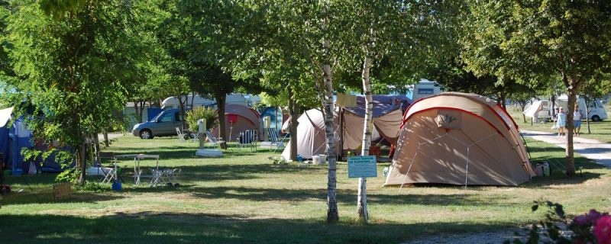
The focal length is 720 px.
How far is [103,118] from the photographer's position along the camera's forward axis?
1589 cm

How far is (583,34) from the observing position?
15.7m

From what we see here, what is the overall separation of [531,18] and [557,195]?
14.2 feet

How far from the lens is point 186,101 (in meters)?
47.0

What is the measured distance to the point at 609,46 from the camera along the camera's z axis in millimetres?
15969

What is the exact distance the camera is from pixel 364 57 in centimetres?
1095

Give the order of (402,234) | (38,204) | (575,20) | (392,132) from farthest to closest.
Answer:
(392,132) > (575,20) > (38,204) > (402,234)

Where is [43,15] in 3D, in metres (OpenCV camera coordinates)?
(-5.34, -2.17, 14.78)

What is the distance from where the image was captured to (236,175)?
19703 millimetres

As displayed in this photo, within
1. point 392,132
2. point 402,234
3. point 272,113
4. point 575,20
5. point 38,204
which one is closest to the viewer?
point 402,234

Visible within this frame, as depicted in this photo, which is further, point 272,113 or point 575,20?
point 272,113

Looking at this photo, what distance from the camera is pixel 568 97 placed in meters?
17.4

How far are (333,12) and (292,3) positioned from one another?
0.62m

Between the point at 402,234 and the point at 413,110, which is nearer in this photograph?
the point at 402,234

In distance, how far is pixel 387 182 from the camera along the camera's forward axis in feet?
54.2

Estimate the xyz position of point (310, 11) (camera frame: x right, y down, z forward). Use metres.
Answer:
(0.07, -1.54, 10.13)

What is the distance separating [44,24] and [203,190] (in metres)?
4.85

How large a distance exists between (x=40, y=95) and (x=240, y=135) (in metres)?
20.5

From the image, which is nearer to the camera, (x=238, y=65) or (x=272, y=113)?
(x=238, y=65)

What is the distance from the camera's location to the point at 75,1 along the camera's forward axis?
8.52 m

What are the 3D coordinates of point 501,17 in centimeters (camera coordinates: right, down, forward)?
(465, -247, 1719)

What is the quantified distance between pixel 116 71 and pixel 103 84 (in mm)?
394

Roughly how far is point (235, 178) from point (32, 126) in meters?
5.36
